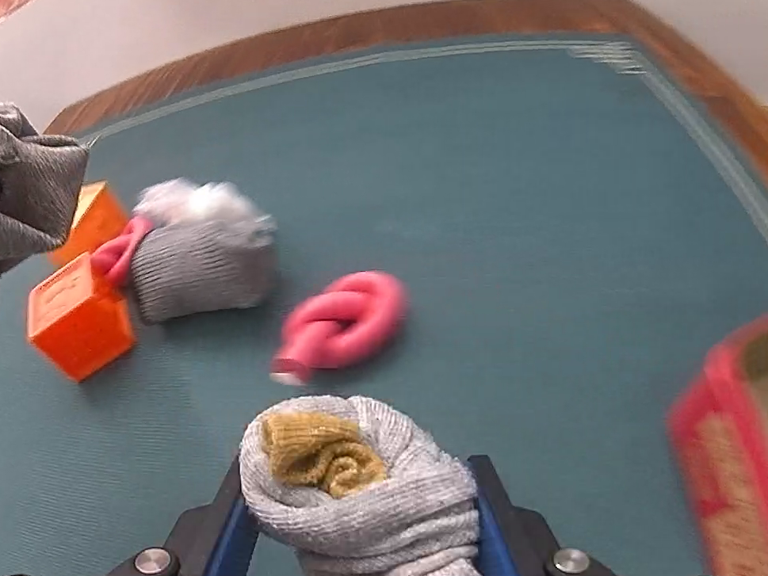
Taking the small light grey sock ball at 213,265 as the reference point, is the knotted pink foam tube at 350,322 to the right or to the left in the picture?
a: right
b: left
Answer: a
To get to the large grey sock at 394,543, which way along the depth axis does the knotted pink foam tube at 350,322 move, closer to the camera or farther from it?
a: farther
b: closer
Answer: b
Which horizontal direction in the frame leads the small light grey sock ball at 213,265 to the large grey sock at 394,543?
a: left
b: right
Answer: b
